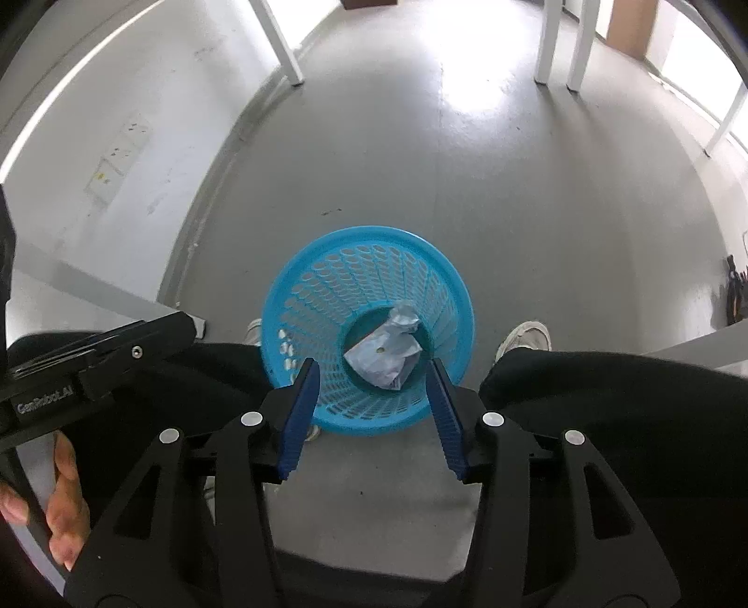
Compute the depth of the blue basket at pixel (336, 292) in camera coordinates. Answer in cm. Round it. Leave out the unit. 49
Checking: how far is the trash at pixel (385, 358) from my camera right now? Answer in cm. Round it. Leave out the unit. 53
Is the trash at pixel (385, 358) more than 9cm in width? Yes.
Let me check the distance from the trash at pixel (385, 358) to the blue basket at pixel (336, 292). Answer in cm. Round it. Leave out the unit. 15
